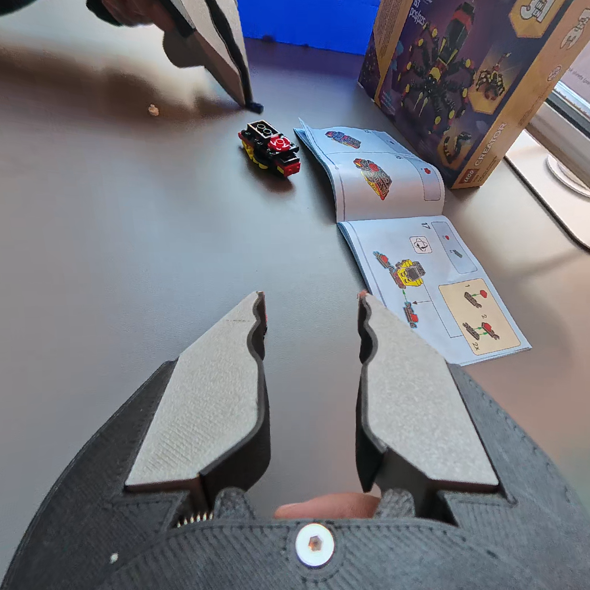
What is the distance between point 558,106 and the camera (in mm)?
271

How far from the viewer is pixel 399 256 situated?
0.24 meters

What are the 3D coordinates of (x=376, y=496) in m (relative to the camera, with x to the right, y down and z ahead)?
(0.041, 0.100, 0.145)

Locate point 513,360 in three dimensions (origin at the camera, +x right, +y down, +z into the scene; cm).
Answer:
(15.1, 4.6, 20.6)

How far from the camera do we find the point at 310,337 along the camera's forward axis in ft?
0.64

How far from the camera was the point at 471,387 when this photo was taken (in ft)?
0.26

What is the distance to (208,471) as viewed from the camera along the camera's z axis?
0.202ft

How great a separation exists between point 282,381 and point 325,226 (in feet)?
0.43

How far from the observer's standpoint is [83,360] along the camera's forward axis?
0.546 ft

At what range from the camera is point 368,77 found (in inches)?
15.38

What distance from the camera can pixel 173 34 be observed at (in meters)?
0.30

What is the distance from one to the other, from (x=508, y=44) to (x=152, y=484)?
0.34m

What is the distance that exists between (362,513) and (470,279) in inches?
7.32

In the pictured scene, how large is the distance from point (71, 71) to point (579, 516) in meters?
0.43

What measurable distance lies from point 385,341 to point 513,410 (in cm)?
14.8

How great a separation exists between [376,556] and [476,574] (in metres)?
0.01

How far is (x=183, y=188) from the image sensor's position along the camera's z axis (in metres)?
0.25

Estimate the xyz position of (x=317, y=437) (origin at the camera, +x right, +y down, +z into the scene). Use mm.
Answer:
(13, 75, 159)
